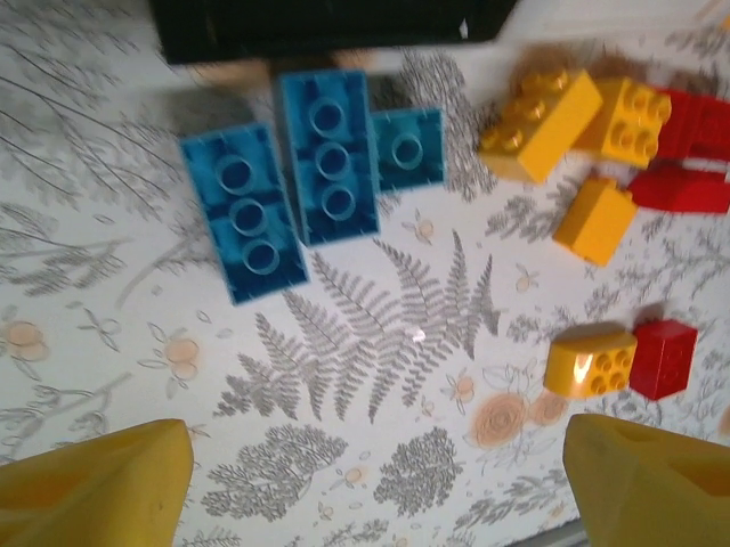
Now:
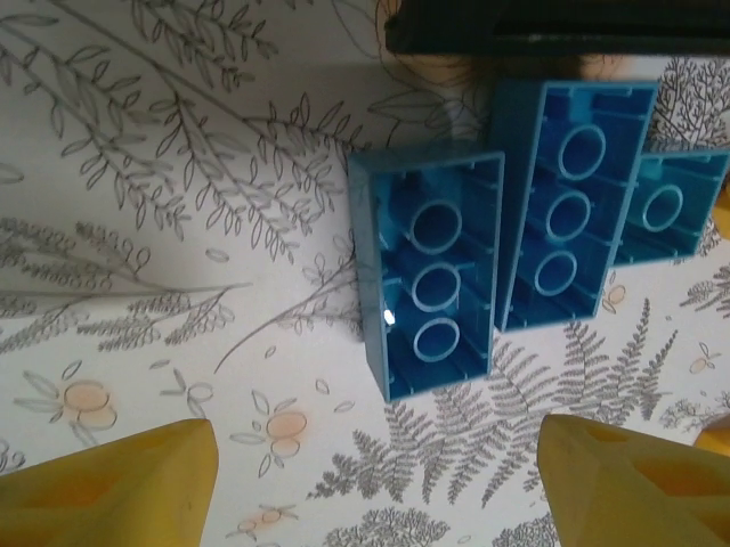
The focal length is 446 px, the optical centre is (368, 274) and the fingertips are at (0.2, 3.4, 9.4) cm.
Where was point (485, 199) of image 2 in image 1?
[268, 155]
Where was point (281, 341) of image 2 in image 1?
[163, 281]
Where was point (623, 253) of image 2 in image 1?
[386, 184]
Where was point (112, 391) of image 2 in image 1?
[42, 329]
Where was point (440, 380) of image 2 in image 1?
[271, 287]
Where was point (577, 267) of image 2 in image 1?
[354, 197]
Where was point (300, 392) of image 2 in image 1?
[187, 322]
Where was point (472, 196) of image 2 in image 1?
[261, 155]
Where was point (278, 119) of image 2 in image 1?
[129, 122]
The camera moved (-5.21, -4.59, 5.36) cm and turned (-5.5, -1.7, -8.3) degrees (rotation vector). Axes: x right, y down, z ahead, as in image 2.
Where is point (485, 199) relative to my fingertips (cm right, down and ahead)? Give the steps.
Match in image 1: (268, 155)
Lens distortion: small
With the camera's turn undone = (268, 155) rotated by (5.5, 1.7, 8.3) degrees = (301, 96)
Shift in x = 301 - 485 = -184 px
Pixels from centre = 301 - 368 = -67 px
Depth = (focal length * move right - pixels from centre * move ahead) / shift = (446 * (-5.21) - (-67) * 5.36) / (-184) = (-2323.66 - (-359.12)) / (-184) = -1964.54 / (-184) = 10.7 cm
Right of the camera = (x - centre x) * depth / focal length = (485 - 368) * 10.7 / 446 = 2.8 cm
Down from the camera = (y - centre y) * depth / focal length = (199 - 274) * 10.7 / 446 = -1.8 cm
Offset = (right, down, depth) - fingertips = (2.8, -1.8, 10.7) - (0.2, 3.4, 9.4) = (2.6, -5.2, 1.3) cm
Between the fingers? no
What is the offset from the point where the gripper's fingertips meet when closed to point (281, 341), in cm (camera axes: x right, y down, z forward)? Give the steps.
Match in image 1: (163, 281)
Lens distortion: small
With the camera's turn undone = (163, 281) rotated by (5.5, 1.7, 8.3) degrees = (182, 210)
Shift in y = 210 - 341 = -131 px
Pixels from centre = 210 - 274 = -64 px
Depth = (focal length * move down - pixels from centre * move ahead) / shift = (446 * (-4.59) - (-64) * 5.36) / (-131) = (-2047.14 - (-343.04)) / (-131) = -1704.1 / (-131) = 13.0 cm
Right of the camera = (x - centre x) * depth / focal length = (281 - 368) * 13.0 / 446 = -2.5 cm
Down from the camera = (y - centre y) * depth / focal length = (341 - 274) * 13.0 / 446 = 2.0 cm
Offset = (right, down, depth) - fingertips = (-2.5, 2.0, 13.0) - (0.2, 3.4, 9.4) = (-2.7, -1.4, 3.6) cm
Between the fingers? no
